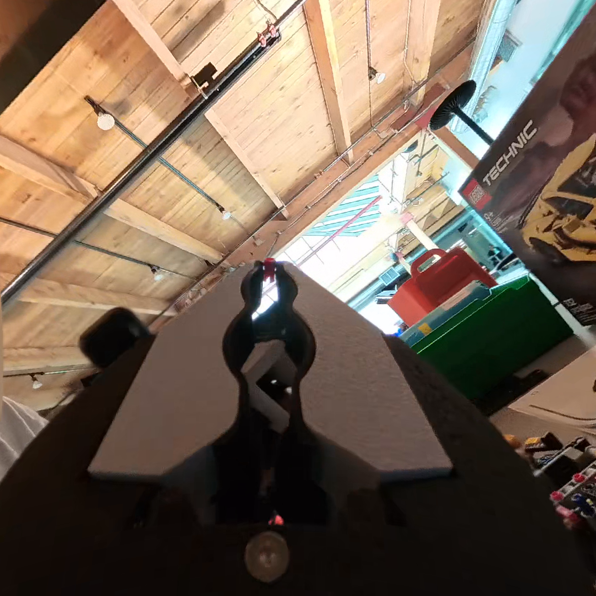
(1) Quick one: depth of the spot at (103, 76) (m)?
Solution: ~2.548 m
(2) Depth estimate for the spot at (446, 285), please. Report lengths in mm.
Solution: ~1498 mm
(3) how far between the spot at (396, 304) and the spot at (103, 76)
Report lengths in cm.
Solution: ~257.5 cm
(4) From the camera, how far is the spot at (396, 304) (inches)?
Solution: ~69.1 in
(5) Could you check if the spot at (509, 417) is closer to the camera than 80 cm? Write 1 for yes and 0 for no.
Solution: 1
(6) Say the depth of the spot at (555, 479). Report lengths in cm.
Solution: ~24.0 cm
